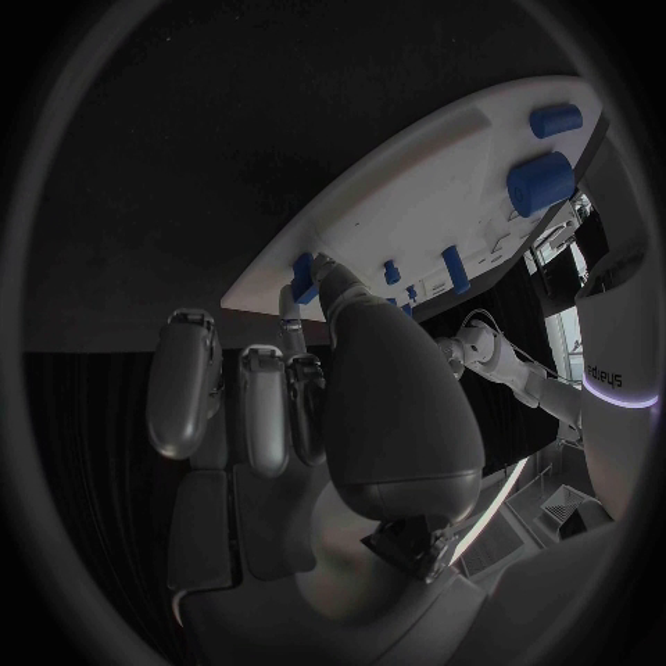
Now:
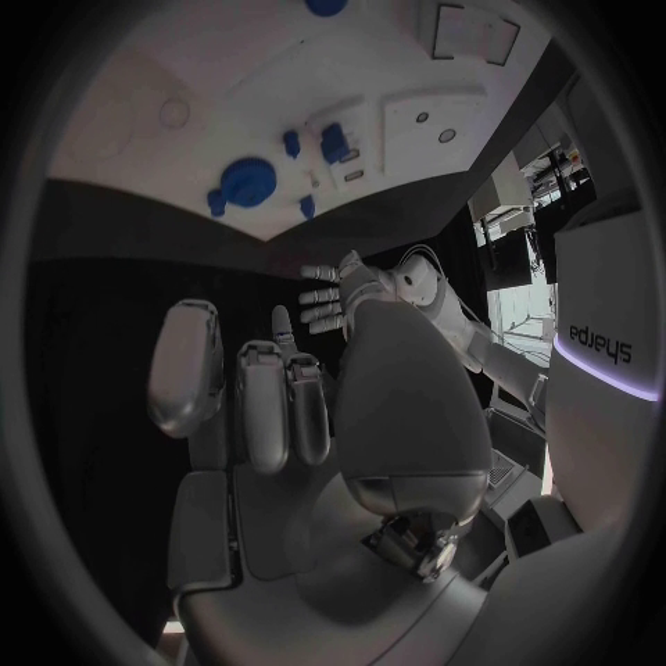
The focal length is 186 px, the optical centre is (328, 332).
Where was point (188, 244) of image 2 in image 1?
[321, 338]
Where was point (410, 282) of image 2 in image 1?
[475, 349]
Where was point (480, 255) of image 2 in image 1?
[534, 284]
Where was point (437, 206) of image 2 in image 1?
[490, 277]
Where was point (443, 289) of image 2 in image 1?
[499, 343]
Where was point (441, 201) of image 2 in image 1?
[493, 274]
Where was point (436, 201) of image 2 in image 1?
[489, 276]
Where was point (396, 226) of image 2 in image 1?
[459, 296]
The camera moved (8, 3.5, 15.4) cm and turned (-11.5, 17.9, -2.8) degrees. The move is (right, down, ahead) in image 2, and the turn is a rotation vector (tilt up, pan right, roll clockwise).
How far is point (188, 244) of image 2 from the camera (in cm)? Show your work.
Same point in image 1: (321, 338)
Lens distortion: too large to triangulate
Depth by eye ≈ 23.1 cm
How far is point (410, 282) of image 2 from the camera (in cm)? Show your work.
Same point in image 1: (475, 349)
Lens distortion: too large to triangulate
Depth by eye ≈ 30.6 cm
